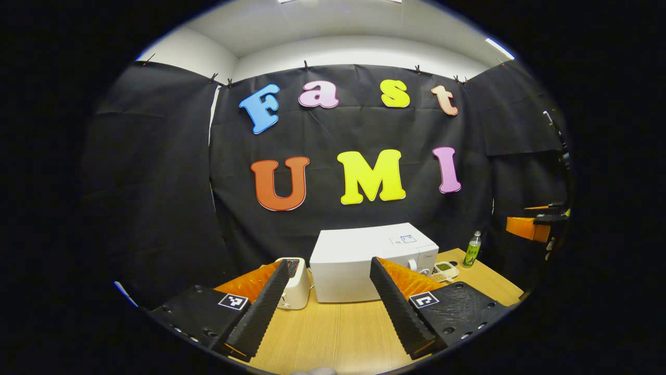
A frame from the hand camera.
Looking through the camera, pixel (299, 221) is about 79.3 cm away.
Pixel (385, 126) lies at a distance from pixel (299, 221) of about 71.9 cm.
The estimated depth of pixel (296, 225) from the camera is 79.2 cm.
